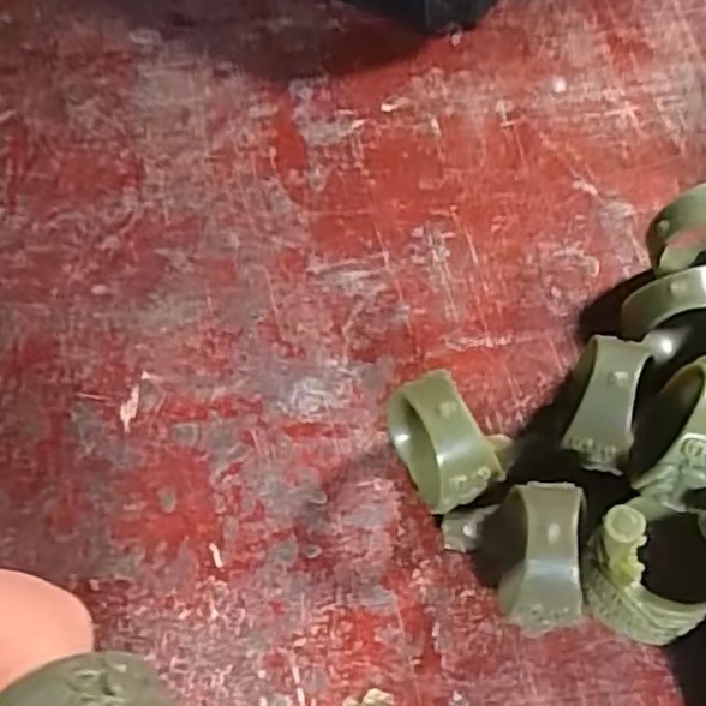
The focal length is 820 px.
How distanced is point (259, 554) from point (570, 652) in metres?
0.069

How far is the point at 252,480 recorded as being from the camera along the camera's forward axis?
0.186m

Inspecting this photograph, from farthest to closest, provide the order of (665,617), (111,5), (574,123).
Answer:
(111,5)
(574,123)
(665,617)

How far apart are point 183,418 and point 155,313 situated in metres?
0.031

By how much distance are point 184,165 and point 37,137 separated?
44 mm

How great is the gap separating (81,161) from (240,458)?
10.4cm

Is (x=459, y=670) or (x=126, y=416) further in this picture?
(x=126, y=416)

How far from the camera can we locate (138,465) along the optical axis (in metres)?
0.191

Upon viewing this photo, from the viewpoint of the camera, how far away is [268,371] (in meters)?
0.200

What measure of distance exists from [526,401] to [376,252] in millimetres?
57

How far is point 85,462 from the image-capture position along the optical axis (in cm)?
19.3

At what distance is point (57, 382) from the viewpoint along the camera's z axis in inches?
8.10

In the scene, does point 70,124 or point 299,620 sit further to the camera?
point 70,124

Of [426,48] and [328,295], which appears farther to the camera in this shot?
[426,48]

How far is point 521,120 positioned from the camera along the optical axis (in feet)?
0.762

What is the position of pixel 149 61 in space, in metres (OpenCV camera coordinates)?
(-0.058, -0.084, 0.258)

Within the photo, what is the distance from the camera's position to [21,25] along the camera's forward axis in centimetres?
27.5

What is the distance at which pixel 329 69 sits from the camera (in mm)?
250

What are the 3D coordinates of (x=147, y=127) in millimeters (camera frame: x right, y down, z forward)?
(-57, -62, 246)

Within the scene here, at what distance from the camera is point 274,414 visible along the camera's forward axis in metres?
0.194

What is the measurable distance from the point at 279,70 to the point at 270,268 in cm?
7.2

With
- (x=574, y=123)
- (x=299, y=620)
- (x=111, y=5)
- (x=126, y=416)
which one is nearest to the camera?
(x=299, y=620)

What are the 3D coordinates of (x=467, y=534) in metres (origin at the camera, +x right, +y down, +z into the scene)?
(0.024, 0.038, 0.167)
